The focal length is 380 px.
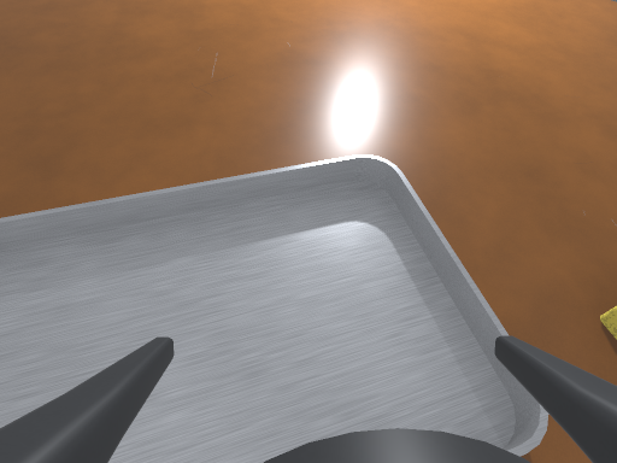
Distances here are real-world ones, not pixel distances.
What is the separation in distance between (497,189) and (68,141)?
0.297m

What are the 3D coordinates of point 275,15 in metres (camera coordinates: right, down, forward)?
(-0.034, -0.225, 0.395)

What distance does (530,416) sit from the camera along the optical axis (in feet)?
0.519

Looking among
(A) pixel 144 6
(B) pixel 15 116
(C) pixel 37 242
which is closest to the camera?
(C) pixel 37 242

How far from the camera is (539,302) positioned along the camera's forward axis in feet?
0.688

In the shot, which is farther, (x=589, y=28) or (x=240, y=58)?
(x=589, y=28)

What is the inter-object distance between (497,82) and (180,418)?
0.360 metres

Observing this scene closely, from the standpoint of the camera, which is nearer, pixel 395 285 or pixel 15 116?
pixel 395 285

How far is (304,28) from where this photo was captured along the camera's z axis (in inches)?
15.03

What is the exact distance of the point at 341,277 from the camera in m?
0.207

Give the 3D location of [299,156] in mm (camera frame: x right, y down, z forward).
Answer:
(-6, -53, 268)

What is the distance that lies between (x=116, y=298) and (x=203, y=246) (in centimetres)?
5.0

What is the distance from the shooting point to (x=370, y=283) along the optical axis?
0.206 m

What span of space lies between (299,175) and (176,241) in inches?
3.22

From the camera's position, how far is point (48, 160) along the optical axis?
0.250 metres

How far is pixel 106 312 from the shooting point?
0.187 m

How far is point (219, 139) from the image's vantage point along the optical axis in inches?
10.77
